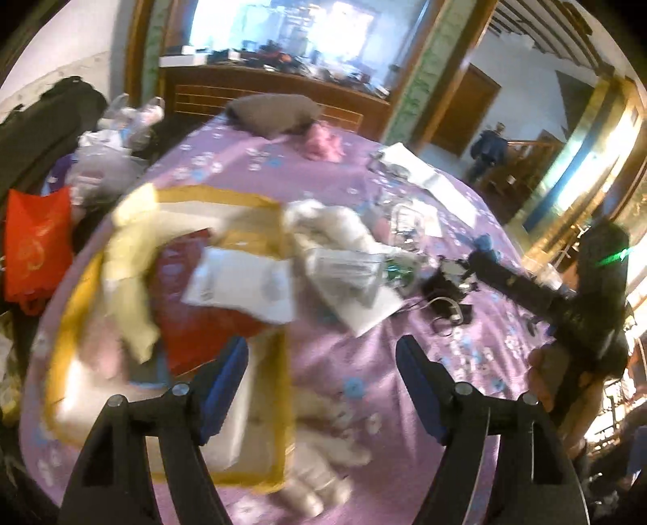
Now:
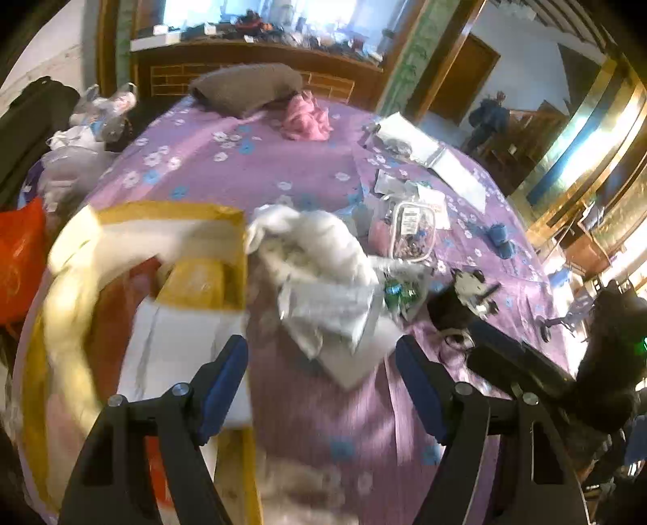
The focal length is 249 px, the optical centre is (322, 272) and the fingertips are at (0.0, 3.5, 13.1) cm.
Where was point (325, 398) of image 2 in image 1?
[340, 344]
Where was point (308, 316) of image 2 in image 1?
[329, 275]
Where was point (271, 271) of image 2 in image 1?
[301, 246]
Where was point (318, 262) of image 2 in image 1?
[336, 240]
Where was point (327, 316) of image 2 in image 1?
[343, 277]
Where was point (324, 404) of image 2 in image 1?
[339, 348]
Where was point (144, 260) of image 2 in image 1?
[196, 231]
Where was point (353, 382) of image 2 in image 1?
[362, 331]
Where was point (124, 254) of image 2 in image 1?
[177, 225]
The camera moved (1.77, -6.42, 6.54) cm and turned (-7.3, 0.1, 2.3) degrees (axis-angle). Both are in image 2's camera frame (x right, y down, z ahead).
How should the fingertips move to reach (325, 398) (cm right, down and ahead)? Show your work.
In image 1: (340, 344)
Lens distortion: too large to triangulate
Depth by eye: about 18.8 cm
Right of the camera: about 0.3 cm
Down from the camera: about 10.5 cm
From the fingertips = (right, down, depth) - fingertips = (0.3, 10.5, 18.8) - (0.0, 3.5, 13.1) = (0.3, 7.0, 5.7) cm
Would the fingertips close on that exact spot? no
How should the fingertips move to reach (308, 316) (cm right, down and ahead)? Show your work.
In image 1: (329, 275)
Lens distortion: small
Corrected for the turn = (329, 275) rotated by (7.3, -0.1, -2.3) degrees = (328, 243)
Shift in y = 243 - 316 = -73 px
Pixels from centre = 243 - 272 = -29 px
Depth = (focal length * move down - pixels from centre * move ahead) / shift = (249 * (-6.42) - (-29) * 6.54) / (-73) = (-1598.58 - (-189.66)) / (-73) = -1408.92 / (-73) = 19.3 cm
Right of the camera = (x - centre x) * depth / focal length = (308 - 322) * 19.3 / 249 = -1.1 cm
Down from the camera = (y - centre y) * depth / focal length = (316 - 272) * 19.3 / 249 = 3.4 cm
From the fingertips = (right, down, depth) - fingertips = (-1.1, 3.4, 19.3) - (0.0, 3.5, 13.1) = (-1.1, -0.1, 6.2) cm
Would the fingertips close on that exact spot? no
